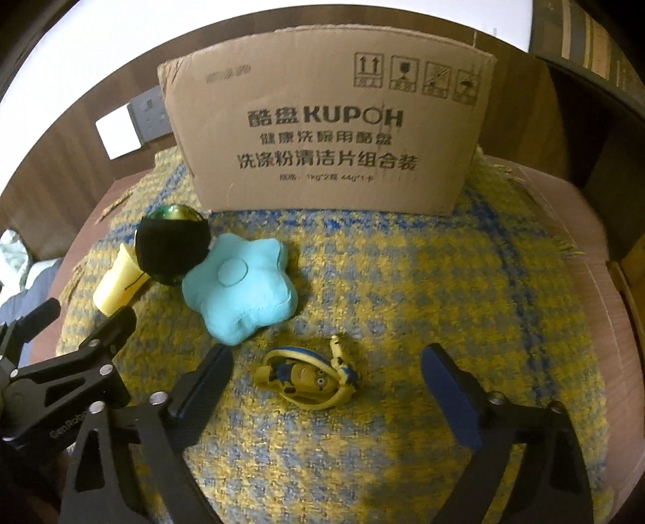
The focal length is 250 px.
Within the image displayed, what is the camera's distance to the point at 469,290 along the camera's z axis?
160 millimetres

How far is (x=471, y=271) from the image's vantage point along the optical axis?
169 millimetres

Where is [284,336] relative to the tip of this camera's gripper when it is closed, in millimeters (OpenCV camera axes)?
(-27, -1, 19)

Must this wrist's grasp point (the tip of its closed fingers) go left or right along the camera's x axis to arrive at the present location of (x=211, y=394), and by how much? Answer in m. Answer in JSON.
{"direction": "left", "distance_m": 0.045}

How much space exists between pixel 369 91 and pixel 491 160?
306mm

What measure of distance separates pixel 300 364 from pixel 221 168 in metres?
0.156

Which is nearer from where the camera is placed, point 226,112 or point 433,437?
point 433,437

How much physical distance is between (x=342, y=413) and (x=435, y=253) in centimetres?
13.2

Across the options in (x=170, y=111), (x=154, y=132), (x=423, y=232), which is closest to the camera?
(x=170, y=111)

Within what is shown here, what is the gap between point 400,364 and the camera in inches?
5.32

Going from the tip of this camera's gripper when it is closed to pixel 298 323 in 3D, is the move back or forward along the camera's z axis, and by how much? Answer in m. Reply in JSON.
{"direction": "forward", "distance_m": 0.023}

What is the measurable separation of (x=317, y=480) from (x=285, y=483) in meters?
0.017

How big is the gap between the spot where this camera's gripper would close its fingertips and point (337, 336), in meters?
0.015

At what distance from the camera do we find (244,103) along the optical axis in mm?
128

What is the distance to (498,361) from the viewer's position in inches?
5.09

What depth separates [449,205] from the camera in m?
0.189

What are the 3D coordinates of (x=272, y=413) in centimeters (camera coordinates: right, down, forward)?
(-3.0, 7.6, 12.1)

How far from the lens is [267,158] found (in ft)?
0.543

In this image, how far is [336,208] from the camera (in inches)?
8.07

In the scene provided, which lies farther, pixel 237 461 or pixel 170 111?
pixel 170 111

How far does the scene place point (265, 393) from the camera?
5.04 inches

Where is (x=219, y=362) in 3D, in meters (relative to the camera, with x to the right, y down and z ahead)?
(-0.044, 0.035, 0.091)

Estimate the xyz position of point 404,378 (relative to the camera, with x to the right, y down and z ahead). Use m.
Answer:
(0.045, 0.058, 0.130)

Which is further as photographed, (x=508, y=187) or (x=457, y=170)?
(x=508, y=187)

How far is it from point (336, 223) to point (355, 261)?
4.1 cm

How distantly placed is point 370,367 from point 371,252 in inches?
3.29

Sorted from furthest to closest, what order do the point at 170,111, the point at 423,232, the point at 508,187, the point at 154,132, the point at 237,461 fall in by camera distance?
the point at 154,132, the point at 508,187, the point at 423,232, the point at 170,111, the point at 237,461
